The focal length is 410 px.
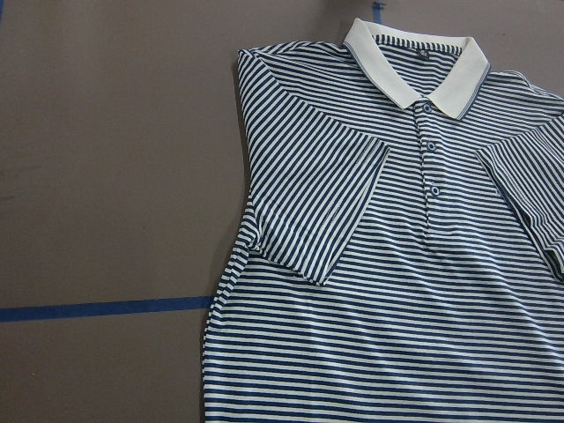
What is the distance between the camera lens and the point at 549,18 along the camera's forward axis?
57.3 cm

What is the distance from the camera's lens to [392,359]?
35.3 centimetres

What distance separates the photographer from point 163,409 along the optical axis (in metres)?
0.305

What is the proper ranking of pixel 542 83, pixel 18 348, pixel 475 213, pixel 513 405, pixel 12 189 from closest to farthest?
pixel 18 348 → pixel 12 189 → pixel 513 405 → pixel 475 213 → pixel 542 83

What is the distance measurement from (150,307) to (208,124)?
0.579ft

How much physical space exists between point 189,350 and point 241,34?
0.322 meters

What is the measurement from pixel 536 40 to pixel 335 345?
19.63 inches

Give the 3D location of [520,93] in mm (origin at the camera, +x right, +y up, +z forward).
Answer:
(290, 147, 499)

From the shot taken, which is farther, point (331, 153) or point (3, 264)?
point (331, 153)

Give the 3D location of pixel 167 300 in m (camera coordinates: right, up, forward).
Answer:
(-0.092, -0.070, 0.331)

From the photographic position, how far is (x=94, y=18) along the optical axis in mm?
402

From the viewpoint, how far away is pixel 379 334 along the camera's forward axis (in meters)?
0.358

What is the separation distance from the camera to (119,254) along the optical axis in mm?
334

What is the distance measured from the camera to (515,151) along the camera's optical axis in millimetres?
467

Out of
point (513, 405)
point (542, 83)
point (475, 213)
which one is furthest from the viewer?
point (542, 83)

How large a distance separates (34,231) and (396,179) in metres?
0.330

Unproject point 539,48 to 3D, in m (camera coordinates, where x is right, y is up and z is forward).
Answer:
(0.345, 0.222, 0.546)

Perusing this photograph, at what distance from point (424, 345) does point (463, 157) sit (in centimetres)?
21.2

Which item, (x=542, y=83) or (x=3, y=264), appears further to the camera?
(x=542, y=83)

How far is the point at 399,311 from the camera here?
1.208 feet

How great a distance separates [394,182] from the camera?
41.6 cm

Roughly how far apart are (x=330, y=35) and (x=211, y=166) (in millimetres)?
220

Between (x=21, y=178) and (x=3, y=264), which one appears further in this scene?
(x=21, y=178)
